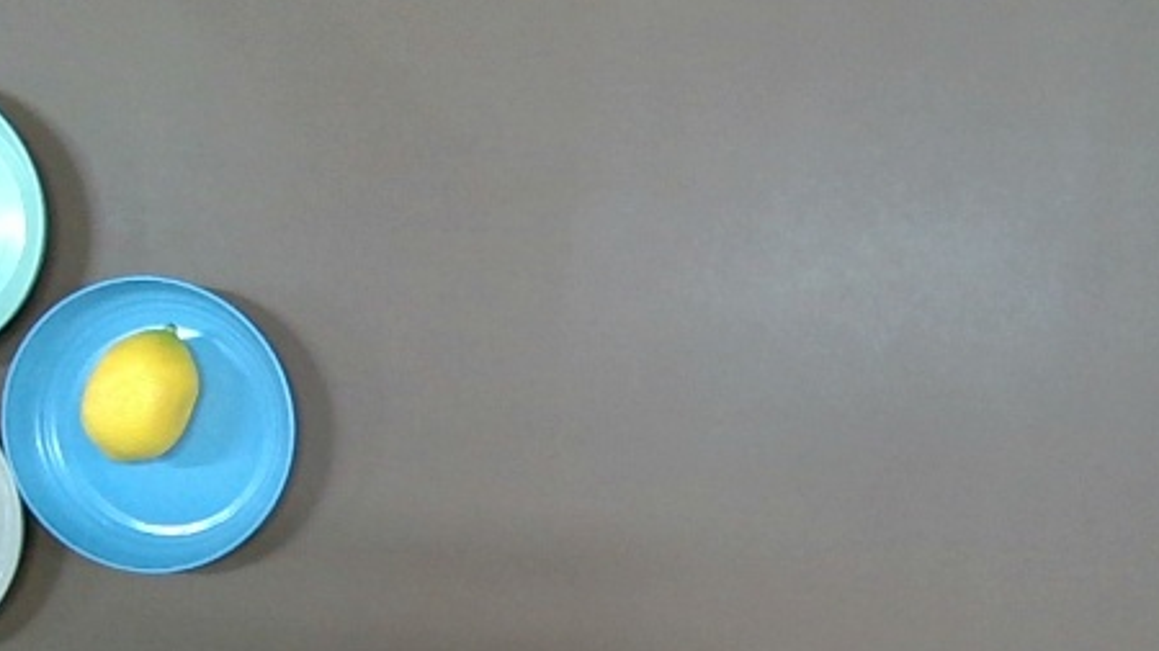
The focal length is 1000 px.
the lemon - width: 0.08 metres.
width of the blue plate: 0.20 metres.
